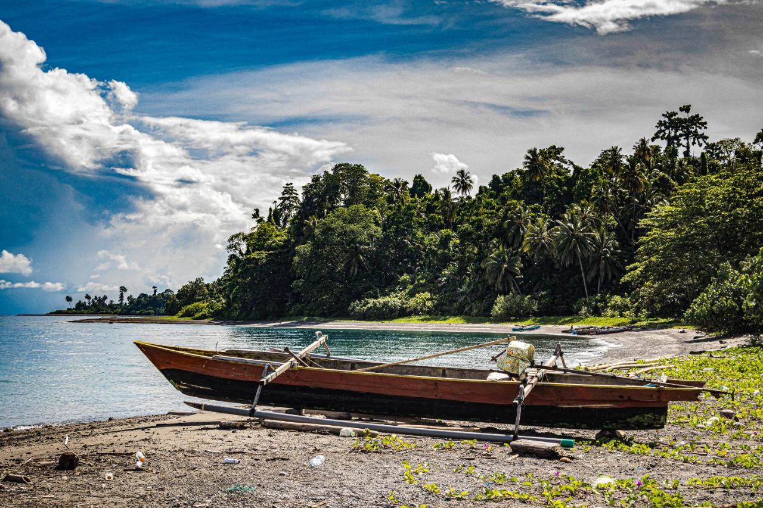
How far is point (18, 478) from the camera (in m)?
7.312
